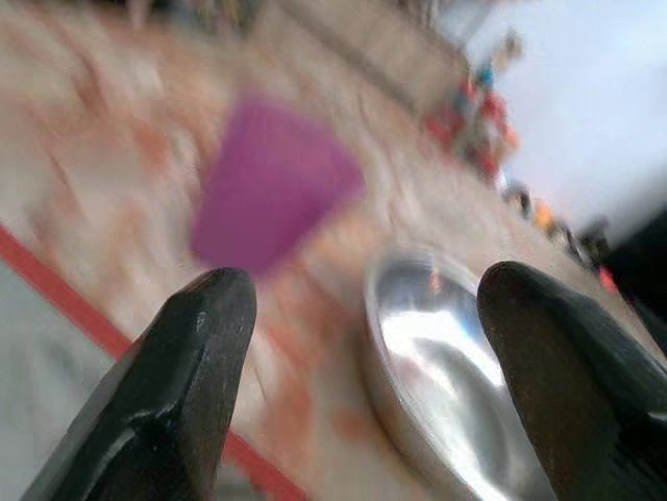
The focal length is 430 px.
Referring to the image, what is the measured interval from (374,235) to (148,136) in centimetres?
21.1

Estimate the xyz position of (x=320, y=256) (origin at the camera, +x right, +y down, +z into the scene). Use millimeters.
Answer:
(-12, 4, 313)

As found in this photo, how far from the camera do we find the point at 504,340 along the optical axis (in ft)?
0.294

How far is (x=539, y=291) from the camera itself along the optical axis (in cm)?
7.9

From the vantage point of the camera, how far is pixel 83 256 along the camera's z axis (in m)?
0.196

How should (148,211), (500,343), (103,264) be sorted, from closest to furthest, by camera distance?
(500,343)
(103,264)
(148,211)

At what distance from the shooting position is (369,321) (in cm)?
22.3

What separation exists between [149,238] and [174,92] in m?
0.212

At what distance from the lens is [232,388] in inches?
3.38

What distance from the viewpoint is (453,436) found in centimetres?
24.5

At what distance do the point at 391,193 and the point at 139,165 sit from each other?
0.328 m

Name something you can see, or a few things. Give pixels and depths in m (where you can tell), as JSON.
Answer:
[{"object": "blurred cup", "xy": [268, 186]}, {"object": "large bowl", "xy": [459, 386], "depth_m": 0.280}]

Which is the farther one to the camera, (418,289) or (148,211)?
(418,289)

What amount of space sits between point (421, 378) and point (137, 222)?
0.190 metres

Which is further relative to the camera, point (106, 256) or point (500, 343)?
point (106, 256)

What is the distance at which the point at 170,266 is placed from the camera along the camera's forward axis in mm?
222

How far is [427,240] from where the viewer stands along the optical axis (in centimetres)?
48.4

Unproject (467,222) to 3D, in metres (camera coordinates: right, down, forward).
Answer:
(0.199, -0.043, 0.649)
